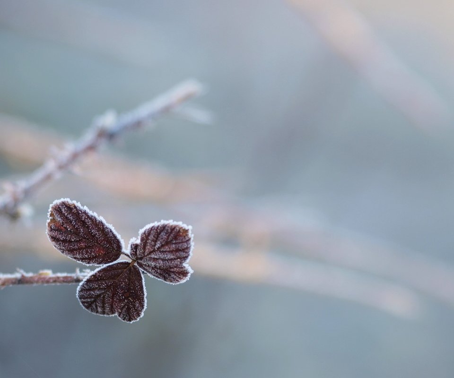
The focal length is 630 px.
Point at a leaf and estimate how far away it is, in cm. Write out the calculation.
Pixel: (82, 234)
Endpoints: (49, 211), (118, 258)
Size in pixels = √((118 − 49)² + (258 − 211)²) = 83 px
Actual size ≈ 2.9 cm
Depth = focal length × actual size / size in pixels = 630 × 2.9 / 83 = 22.0 cm
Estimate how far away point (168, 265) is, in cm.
21.7
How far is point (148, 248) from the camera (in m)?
0.217
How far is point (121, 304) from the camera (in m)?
0.220
